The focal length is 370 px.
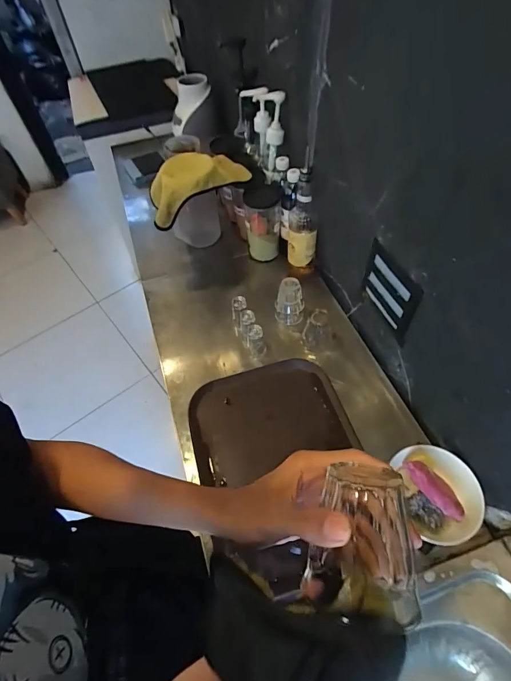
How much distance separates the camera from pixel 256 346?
2.814 ft

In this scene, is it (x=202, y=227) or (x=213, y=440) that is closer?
(x=213, y=440)

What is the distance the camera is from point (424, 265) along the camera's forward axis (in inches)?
22.65

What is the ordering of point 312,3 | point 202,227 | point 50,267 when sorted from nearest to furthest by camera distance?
point 312,3, point 202,227, point 50,267

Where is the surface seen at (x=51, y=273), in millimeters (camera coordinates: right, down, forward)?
(-1281, -419, 2303)

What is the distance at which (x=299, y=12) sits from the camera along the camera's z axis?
0.660 m

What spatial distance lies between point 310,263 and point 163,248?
0.480 metres

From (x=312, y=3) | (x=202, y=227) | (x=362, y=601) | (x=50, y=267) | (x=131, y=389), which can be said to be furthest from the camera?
(x=50, y=267)

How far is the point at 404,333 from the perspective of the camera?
67.7 centimetres

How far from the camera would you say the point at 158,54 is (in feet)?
5.540

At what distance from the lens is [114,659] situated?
368mm

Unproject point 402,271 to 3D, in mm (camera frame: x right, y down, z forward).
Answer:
(253, -119, 629)

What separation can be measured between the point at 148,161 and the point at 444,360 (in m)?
1.145

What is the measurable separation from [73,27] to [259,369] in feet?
6.265

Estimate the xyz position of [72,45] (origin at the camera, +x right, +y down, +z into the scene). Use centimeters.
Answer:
(-89.2, -143.5, 178.4)

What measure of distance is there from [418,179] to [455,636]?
721 millimetres

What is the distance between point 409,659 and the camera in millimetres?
603

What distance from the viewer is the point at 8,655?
26.3cm

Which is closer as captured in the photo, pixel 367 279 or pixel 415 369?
pixel 415 369

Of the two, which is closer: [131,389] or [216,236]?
[216,236]

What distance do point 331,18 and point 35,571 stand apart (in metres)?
0.876

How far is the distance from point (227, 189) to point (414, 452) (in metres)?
0.807

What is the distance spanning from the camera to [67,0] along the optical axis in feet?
5.136
